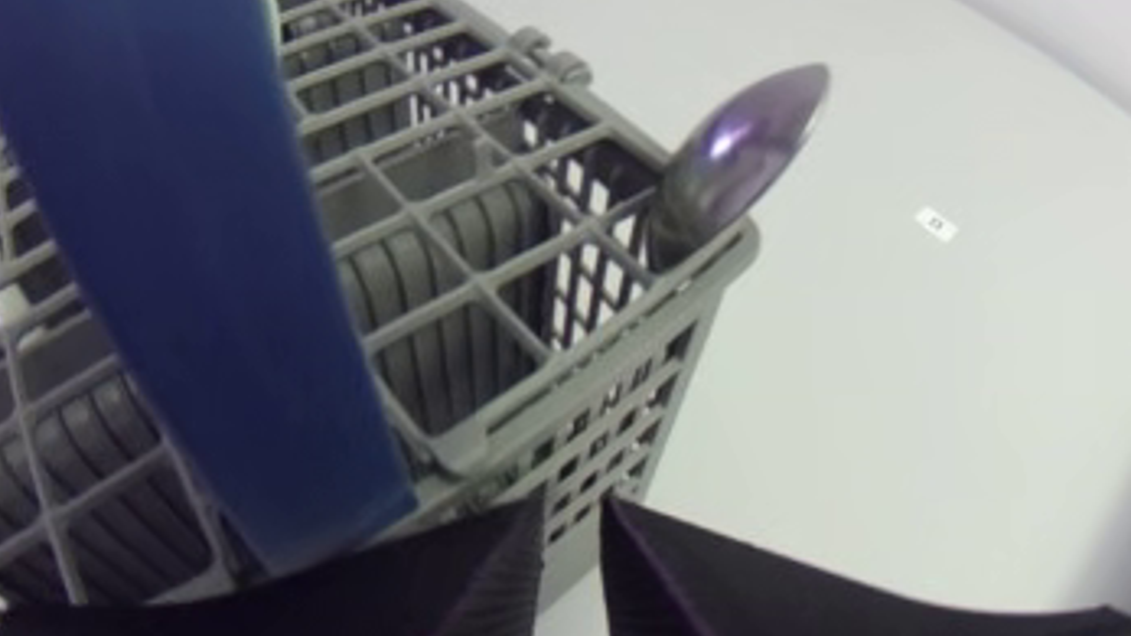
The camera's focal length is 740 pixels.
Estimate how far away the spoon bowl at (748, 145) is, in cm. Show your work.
Physical size ≈ 1.7 cm
Edges: (702, 122), (766, 186)
Size in the image = √((766 − 702)² + (186 − 122)²) = 91 px
Distance = focal length × physical size / size in the image = 740 × 1.7 / 91 = 13.8 cm
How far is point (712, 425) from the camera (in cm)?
22.8
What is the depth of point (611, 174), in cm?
15.3
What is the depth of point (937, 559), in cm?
20.2
